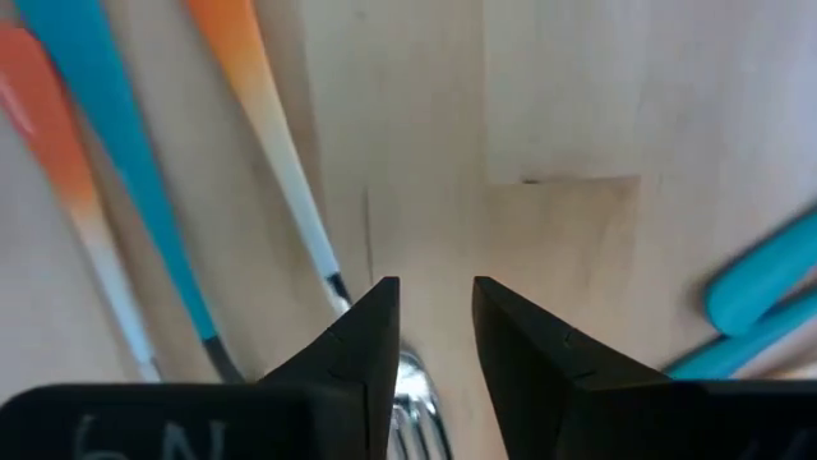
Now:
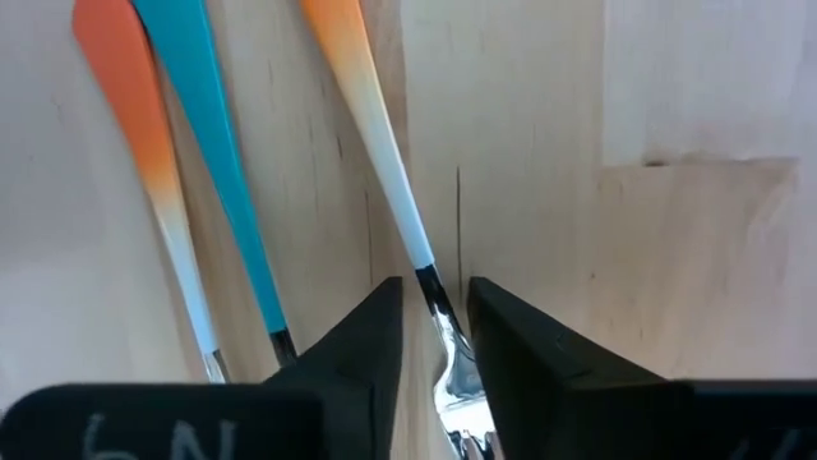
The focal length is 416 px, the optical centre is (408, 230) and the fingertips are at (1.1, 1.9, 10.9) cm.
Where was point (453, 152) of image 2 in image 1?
[360, 177]
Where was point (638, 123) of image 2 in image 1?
[516, 148]
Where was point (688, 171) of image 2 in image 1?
[556, 187]
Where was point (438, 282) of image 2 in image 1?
[343, 289]
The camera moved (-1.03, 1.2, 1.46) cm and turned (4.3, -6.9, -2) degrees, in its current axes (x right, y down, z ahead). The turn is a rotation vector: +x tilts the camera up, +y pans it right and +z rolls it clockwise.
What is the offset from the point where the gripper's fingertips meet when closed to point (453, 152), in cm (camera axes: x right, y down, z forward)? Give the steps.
In image 1: (360, 177)
Lens distortion: small
Corrected for the turn = (360, 177) rotated by (-4.3, 6.9, 2) degrees = (412, 208)
Shift in y = 208 - 152 = 56 px
Pixels from centre = 208 - 230 = -22 px
Depth = (focal length * move down - pixels from centre * move ahead) / shift = (416 * 1.2 - (-22) * 1.46) / 56 = (499.2 - (-32.12)) / 56 = 531.32 / 56 = 9.5 cm
Right of the camera = (x - centre x) * depth / focal length = (453 - 408) * 9.5 / 416 = 1.0 cm
Down from the camera = (y - centre y) * depth / focal length = (152 - 230) * 9.5 / 416 = -1.8 cm
From the fingertips = (right, down, depth) - fingertips = (1.0, -1.8, 9.5) - (1.1, 1.9, 10.9) = (-0.1, -3.7, -1.4) cm
Would closing now pinch that exact spot? no
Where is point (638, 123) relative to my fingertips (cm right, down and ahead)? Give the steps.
In image 1: (516, 148)
Lens distortion: small
Corrected for the turn = (516, 148) rotated by (-4.3, 6.9, 2) degrees = (572, 182)
Shift in x = 572 - 638 = -66 px
Pixels from centre = 572 - 408 = 164 px
Depth = (focal length * move right - pixels from centre * move ahead) / shift = (416 * (-1.03) - 164 * 1.46) / (-66) = (-428.48 - 239.44) / (-66) = -667.92 / (-66) = 10.1 cm
Right of the camera = (x - centre x) * depth / focal length = (638 - 408) * 10.1 / 416 = 5.6 cm
Down from the camera = (y - centre y) * depth / focal length = (123 - 230) * 10.1 / 416 = -2.6 cm
From the fingertips = (right, down, depth) - fingertips = (5.6, -2.6, 10.1) - (1.1, 1.9, 10.9) = (4.5, -4.5, -0.8) cm
Would closing now pinch that exact spot? no
